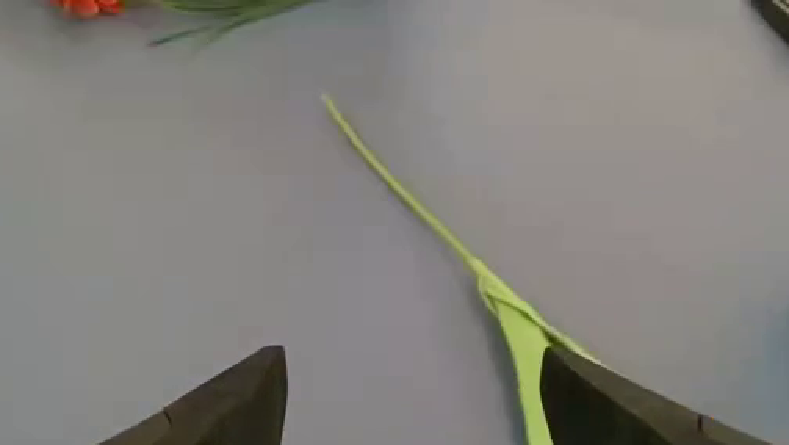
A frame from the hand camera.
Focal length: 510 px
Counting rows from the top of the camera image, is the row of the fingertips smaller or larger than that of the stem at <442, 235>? larger
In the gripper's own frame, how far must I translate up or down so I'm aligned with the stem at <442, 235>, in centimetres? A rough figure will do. down 2 centimetres
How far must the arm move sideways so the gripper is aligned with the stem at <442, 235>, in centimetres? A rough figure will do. right 3 centimetres
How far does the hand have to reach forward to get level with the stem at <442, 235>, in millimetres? 192 millimetres
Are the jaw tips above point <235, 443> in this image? yes
